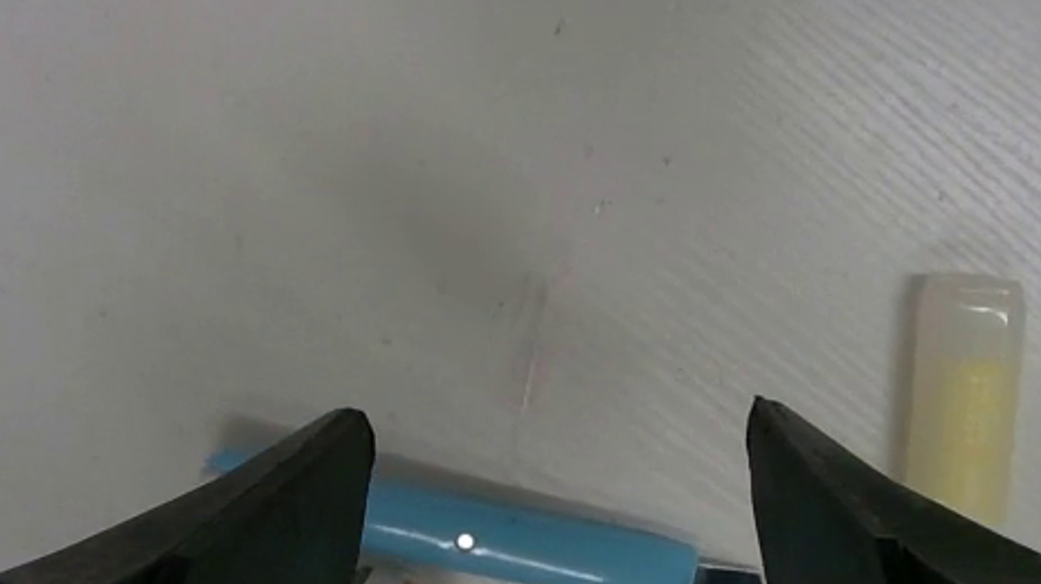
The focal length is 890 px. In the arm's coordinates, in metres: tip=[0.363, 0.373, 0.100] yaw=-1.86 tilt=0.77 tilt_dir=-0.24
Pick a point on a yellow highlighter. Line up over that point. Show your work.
Yellow highlighter: pixel (972, 315)
Spot straight below the gripper: (582, 359)
Gap right in the image: about 0.091 m
Gap up in the image: about 0.010 m
Image right, in the arm's axes = (cos(yaw), sin(yaw)) = (cos(-1.86), sin(-1.86)) = (-0.285, -0.958)
Image up, in the arm's axes = (-sin(yaw), cos(yaw)) = (0.958, -0.285)
Move = gap right * image right + gap up * image up = 0.091 * (-0.285, -0.958) + 0.010 * (0.958, -0.285) = (-0.016, -0.090) m
Target = tip + move = (0.363, 0.373) + (-0.016, -0.090) = (0.347, 0.283) m
Length of the move = sqrt((-0.016)^2 + (-0.090)^2) = 0.091 m
Lined up to begin with (within 0.02 m)? 0.091 >= 0.02, so no
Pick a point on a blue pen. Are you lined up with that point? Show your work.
Blue pen: pixel (417, 526)
Spot straight below the gripper: (582, 359)
Gap right in the image: about -0.040 m
Gap up in the image: about -0.040 m
Image right, in the arm's axes = (cos(yaw), sin(yaw)) = (cos(-1.86), sin(-1.86)) = (-0.285, -0.958)
Image up, in the arm's axes = (-sin(yaw), cos(yaw)) = (0.958, -0.285)
Move = gap right * image right + gap up * image up = -0.040 * (-0.285, -0.958) + (-0.040) * (0.958, -0.285) = (-0.027, 0.050) m
Target = tip + move = (0.363, 0.373) + (-0.027, 0.050) = (0.336, 0.423) m
Length of the move = sqrt((-0.027)^2 + 0.050^2) = 0.057 m
Lined up (within 0.02 m)? 0.057 >= 0.02, so no
